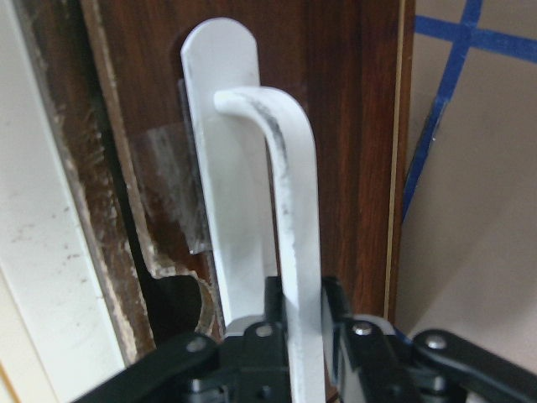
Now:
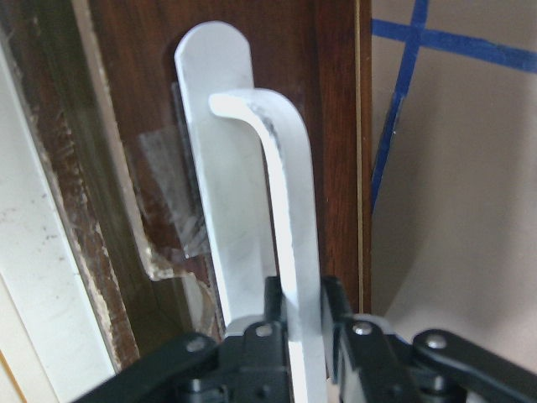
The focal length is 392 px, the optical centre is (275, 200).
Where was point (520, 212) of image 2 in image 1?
out of view
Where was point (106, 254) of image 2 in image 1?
[134, 275]
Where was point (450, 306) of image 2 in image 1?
[487, 324]
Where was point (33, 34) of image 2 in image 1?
[62, 18]
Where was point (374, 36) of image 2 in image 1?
[417, 34]
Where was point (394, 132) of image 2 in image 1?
[434, 138]
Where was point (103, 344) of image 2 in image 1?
hidden
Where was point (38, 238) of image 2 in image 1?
[58, 257]
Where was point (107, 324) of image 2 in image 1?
[133, 353]
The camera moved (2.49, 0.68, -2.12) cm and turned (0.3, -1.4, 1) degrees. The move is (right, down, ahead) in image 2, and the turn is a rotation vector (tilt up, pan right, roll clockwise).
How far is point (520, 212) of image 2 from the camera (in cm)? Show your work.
Same point in image 1: out of view, so can't triangulate
Estimated depth: about 22.4 cm
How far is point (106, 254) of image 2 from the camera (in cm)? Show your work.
Same point in image 1: (134, 275)
Lens distortion: small
Corrected for the turn = (134, 275) rotated by (-0.3, 1.4, -1) degrees = (146, 279)
Shift in x = 146 - 106 = 40 px
Pixels from centre = 146 - 275 = -129 px
Depth = (focal length * move right - pixels from centre * move ahead) / shift = (392 * 2.49 - (-129) * (-2.12)) / 40 = (976.08 - 273.48) / 40 = 702.6 / 40 = 17.6 cm
